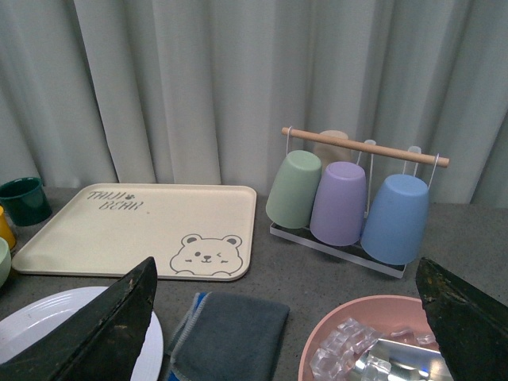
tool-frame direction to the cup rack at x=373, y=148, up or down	down
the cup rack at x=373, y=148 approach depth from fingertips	37.1 centimetres
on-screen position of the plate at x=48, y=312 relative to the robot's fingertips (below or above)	below
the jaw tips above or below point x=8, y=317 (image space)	above
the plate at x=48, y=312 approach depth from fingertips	19.4 centimetres
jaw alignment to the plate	27.3 centimetres to the left and 26.2 centimetres down
